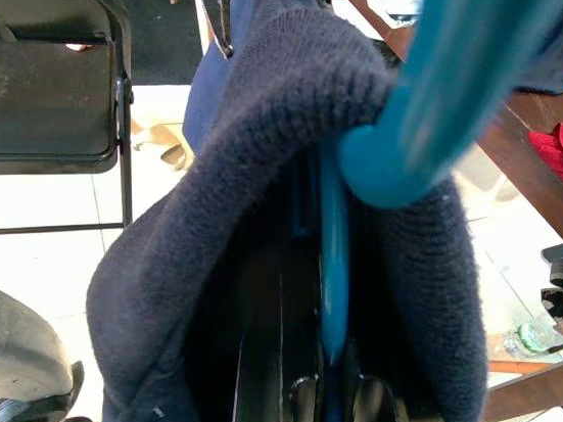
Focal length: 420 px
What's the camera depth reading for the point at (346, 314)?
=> Looks like 6.8 cm.
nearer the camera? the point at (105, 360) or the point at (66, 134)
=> The point at (105, 360), it seems.
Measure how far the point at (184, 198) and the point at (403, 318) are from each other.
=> Just about 4.0 cm.
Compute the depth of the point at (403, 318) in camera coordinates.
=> Looks like 6.7 cm.
